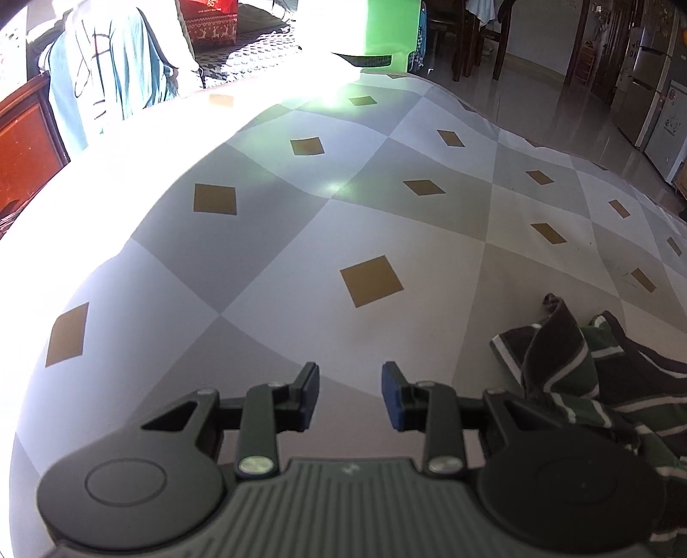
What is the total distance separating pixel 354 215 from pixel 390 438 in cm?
22.0

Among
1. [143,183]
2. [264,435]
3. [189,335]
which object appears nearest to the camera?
[264,435]

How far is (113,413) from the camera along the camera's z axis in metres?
0.145

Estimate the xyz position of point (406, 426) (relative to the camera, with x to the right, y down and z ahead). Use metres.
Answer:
(0.020, 0.045, 0.105)

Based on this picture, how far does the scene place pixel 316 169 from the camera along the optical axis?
0.375 metres

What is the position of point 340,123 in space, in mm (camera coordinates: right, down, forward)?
(-15, -270, 448)

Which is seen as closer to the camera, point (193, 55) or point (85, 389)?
point (85, 389)

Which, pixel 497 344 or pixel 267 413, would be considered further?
pixel 497 344

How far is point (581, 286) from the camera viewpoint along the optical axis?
10.29 inches

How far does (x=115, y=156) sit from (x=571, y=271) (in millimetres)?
519

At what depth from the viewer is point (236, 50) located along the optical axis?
19.02 inches

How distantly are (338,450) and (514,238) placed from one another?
0.915 ft

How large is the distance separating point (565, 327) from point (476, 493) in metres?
0.168

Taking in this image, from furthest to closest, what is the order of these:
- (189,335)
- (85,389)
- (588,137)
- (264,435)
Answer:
(588,137), (189,335), (85,389), (264,435)

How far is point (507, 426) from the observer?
72mm

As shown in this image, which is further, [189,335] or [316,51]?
[316,51]

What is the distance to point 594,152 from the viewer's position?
1.361 metres

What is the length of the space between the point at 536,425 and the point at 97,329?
0.245 meters

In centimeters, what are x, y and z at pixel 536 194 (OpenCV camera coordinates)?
(28.5, -15.6, 41.2)

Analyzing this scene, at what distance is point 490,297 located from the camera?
9.83 inches

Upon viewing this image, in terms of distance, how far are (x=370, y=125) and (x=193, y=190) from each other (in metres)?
0.307

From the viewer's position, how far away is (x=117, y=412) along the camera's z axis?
147 millimetres

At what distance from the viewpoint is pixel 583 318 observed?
23.6cm
